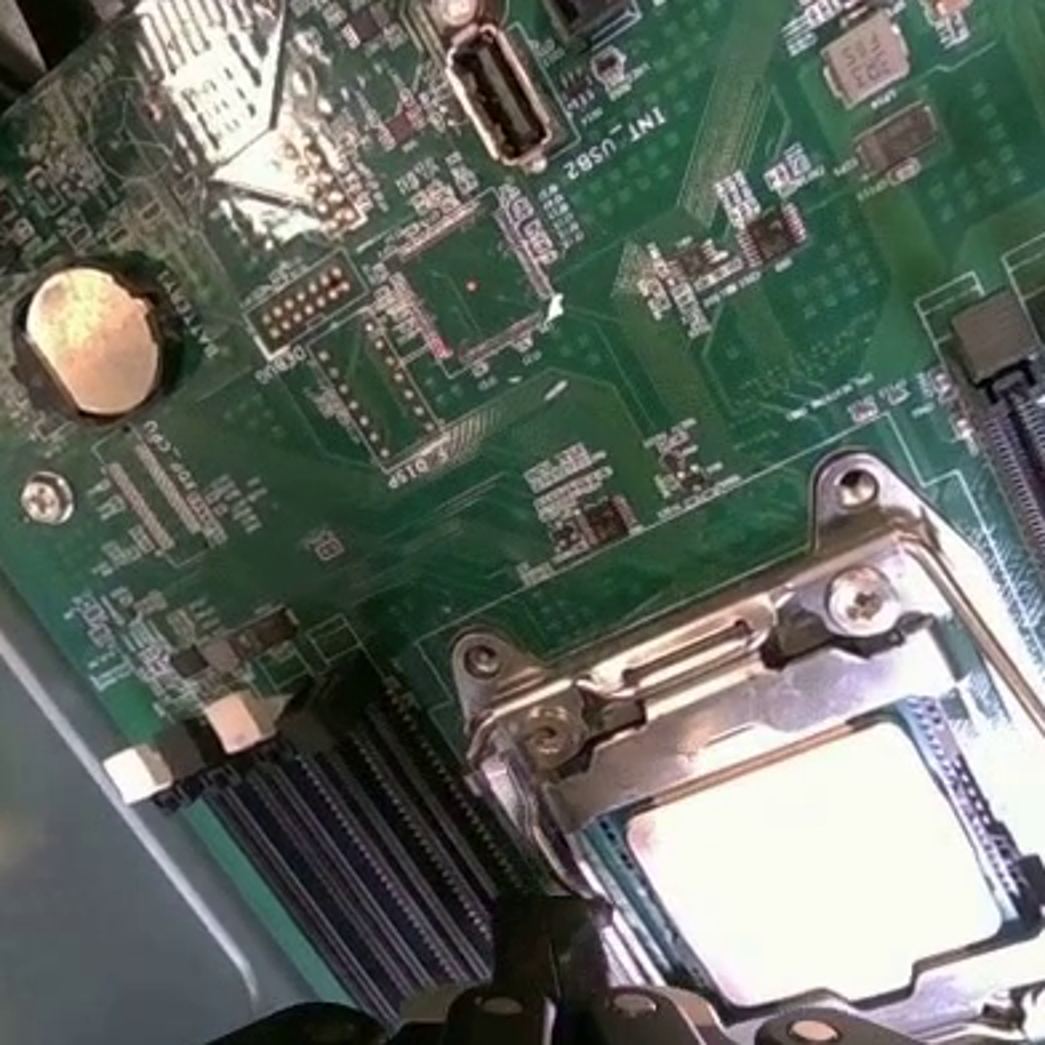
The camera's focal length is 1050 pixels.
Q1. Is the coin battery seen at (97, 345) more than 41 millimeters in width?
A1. No

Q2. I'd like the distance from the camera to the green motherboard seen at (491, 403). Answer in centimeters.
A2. Approximately 13.9 centimeters

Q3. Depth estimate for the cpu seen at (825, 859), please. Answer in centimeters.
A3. Approximately 14.6 centimeters

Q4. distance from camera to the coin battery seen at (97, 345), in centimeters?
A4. Approximately 14.2 centimeters

